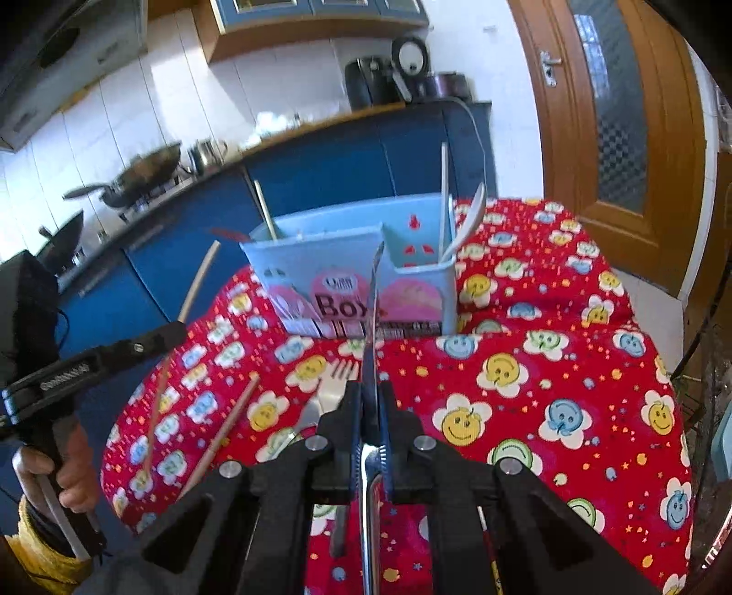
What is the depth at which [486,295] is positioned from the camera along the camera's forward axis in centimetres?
26.5

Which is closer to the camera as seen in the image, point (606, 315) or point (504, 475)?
point (504, 475)

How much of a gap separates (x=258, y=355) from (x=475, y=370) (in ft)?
0.702

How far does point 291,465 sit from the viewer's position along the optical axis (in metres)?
0.068

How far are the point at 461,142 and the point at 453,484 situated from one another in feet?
4.431

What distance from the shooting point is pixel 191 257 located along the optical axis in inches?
24.20

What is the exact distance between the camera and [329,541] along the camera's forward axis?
12.7 centimetres

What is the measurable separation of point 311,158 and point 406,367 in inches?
28.34

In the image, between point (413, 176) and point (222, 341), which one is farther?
point (413, 176)

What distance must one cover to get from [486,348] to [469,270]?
115mm

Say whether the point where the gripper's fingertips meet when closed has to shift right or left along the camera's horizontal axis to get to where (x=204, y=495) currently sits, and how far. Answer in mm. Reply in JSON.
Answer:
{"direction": "left", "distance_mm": 42}

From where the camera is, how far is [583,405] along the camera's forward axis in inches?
5.71

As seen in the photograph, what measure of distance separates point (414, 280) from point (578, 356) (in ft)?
0.482

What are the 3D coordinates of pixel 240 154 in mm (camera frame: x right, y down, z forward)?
(-319, -415, 570)

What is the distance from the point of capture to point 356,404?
0.098 m

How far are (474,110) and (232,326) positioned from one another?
1.385 m

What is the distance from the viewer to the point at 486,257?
0.304 m

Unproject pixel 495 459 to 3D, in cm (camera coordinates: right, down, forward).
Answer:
(7.8, 8.6, 14.2)

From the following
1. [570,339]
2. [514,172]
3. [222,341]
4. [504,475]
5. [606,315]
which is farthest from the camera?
[514,172]

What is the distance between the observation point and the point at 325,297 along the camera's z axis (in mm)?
242

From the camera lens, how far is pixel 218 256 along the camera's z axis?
66.0 centimetres

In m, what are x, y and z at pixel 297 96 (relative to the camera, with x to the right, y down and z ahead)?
(-0.325, -1.030, 0.975)

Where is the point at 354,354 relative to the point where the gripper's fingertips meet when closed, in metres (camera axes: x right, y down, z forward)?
(-0.012, -0.004, 0.119)

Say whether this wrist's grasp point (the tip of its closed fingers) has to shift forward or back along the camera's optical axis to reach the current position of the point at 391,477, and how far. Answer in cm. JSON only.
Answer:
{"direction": "back", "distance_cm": 6.1}

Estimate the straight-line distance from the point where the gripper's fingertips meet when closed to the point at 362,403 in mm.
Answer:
23

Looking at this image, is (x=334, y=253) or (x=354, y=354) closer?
(x=334, y=253)

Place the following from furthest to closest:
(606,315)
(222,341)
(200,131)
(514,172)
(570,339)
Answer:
1. (514,172)
2. (200,131)
3. (222,341)
4. (606,315)
5. (570,339)
